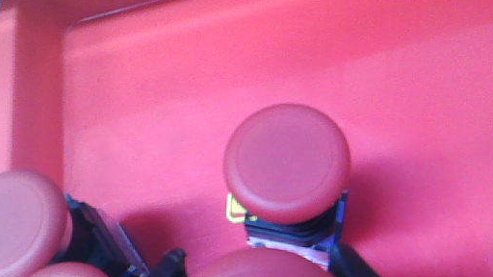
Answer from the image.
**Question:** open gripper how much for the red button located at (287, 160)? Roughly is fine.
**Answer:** 0.04 metres

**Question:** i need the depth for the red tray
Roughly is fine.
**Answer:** 0.24 metres

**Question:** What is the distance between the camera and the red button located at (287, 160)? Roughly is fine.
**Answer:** 0.14 metres

